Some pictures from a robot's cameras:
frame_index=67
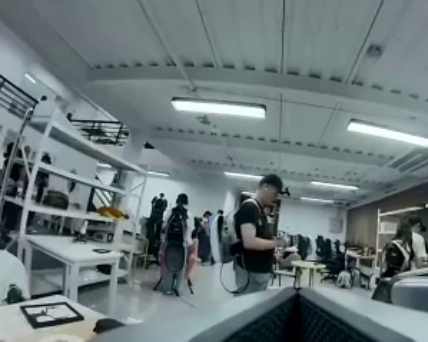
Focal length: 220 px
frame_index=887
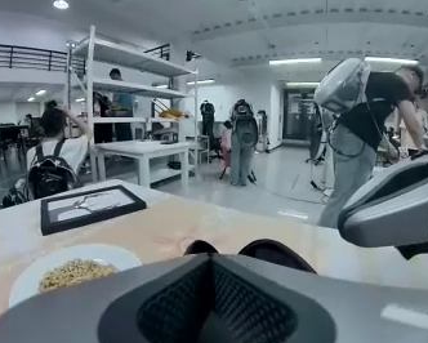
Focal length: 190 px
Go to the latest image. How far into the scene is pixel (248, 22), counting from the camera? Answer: 2.85 m
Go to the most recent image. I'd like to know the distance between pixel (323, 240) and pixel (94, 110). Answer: 2.33 m
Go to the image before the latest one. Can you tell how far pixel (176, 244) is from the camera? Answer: 3.07 m
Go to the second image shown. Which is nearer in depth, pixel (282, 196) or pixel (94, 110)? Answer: Pixel (94, 110)
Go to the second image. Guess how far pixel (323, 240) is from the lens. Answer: 0.28 m
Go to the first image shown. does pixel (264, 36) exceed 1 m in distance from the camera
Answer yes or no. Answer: Yes
